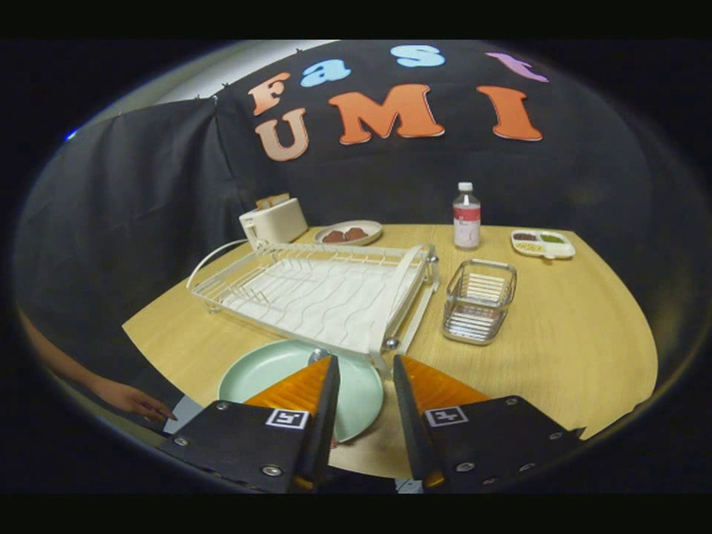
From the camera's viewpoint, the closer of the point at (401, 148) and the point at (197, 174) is the point at (401, 148).
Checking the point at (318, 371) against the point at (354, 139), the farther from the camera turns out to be the point at (354, 139).
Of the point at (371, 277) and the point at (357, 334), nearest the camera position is the point at (357, 334).
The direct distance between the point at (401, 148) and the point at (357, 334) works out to sixty-six centimetres.
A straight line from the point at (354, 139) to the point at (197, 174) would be seventy-nine centimetres long.
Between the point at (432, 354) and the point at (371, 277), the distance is twenty-two centimetres.
